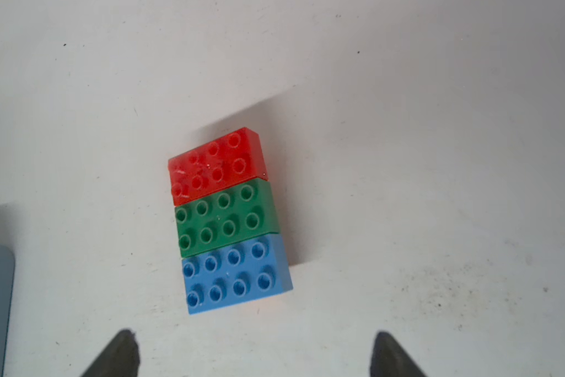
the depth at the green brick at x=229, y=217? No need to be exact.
23cm
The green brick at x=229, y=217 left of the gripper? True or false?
true
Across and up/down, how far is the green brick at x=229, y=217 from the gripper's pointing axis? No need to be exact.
left by 1cm and down by 5cm
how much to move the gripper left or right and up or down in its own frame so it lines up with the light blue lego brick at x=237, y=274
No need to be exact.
left by 1cm and down by 8cm
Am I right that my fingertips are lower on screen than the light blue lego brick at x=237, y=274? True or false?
true
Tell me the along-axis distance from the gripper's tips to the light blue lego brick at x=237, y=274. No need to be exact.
10cm
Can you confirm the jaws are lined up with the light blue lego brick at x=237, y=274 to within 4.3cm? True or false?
false
